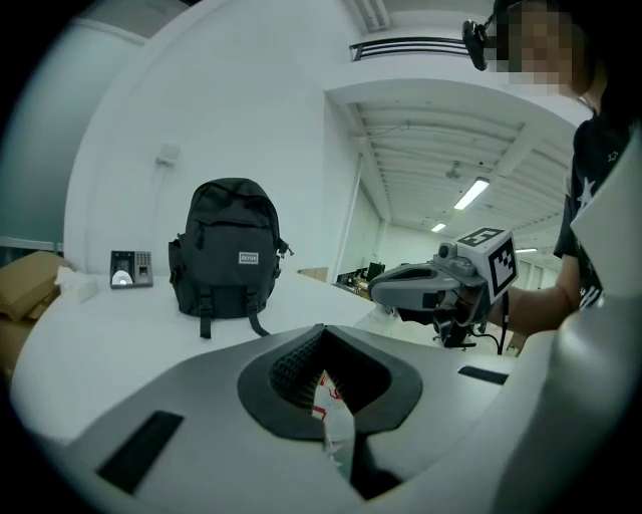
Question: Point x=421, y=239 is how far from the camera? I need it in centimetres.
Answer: 393.9

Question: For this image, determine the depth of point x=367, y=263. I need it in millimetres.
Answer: 4273

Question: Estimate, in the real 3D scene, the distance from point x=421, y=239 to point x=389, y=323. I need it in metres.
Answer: 2.780

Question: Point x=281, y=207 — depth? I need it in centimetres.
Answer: 94.0

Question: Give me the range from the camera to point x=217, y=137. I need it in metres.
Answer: 0.480

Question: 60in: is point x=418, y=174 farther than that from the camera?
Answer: yes

